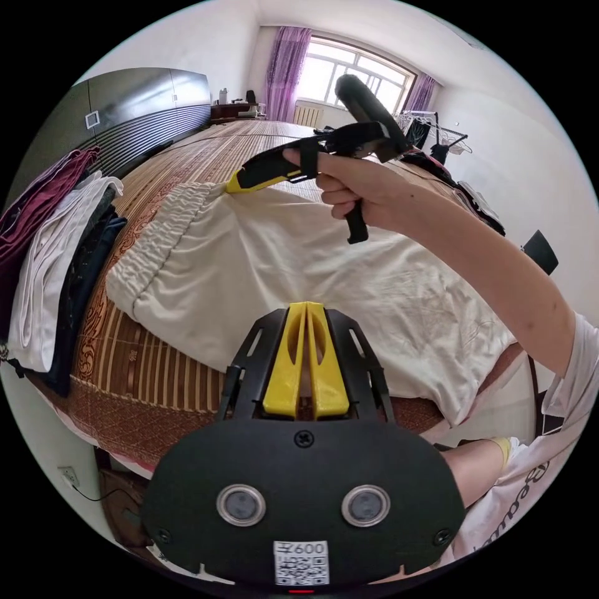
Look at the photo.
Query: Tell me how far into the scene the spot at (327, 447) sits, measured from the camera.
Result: It's about 4.5 centimetres away.
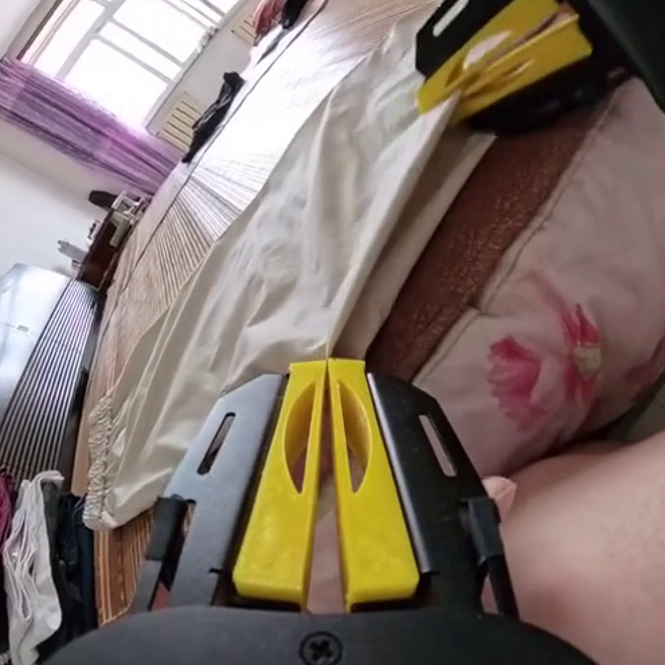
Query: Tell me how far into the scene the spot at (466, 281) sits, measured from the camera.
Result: It's about 39.3 centimetres away.
